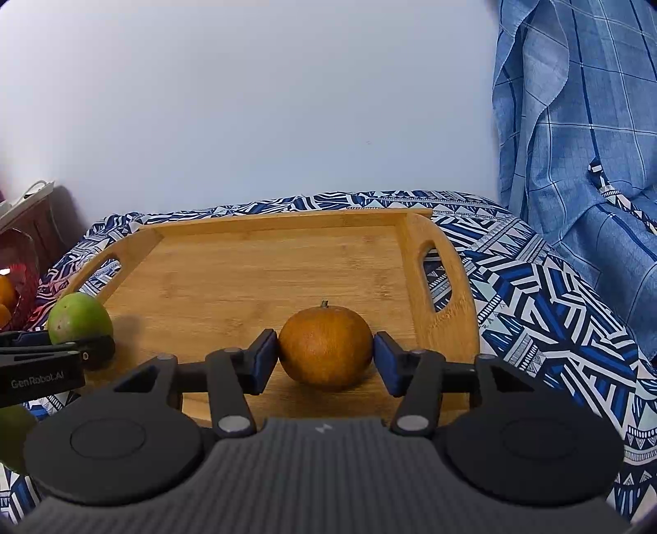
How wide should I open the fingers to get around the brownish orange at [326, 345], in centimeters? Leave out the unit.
4.4
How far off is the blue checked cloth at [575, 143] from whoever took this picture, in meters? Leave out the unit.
0.339
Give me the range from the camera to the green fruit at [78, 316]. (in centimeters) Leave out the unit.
16.7
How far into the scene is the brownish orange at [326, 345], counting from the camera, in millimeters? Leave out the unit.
125
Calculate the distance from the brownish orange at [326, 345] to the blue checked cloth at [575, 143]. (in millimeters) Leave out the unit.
505
